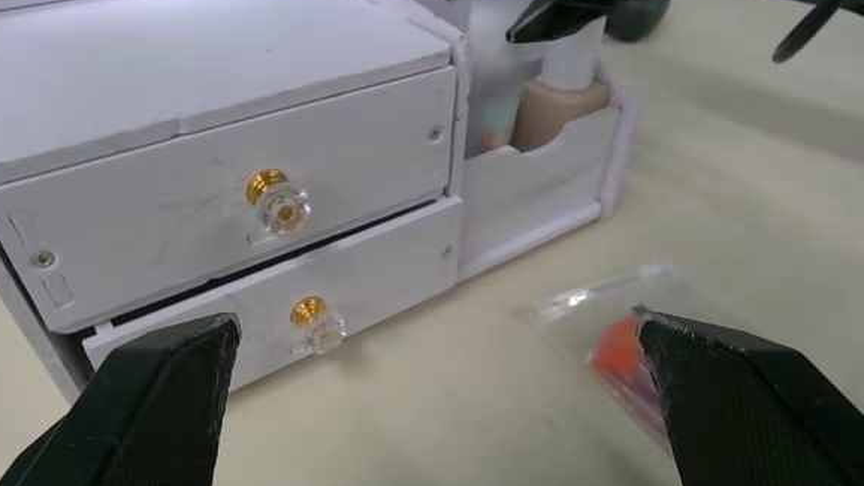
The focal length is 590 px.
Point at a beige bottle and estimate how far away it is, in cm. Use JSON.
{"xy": [567, 93], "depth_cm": 28.3}
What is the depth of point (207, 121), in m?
0.171
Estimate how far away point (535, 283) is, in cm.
28.7
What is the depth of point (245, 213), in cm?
19.3
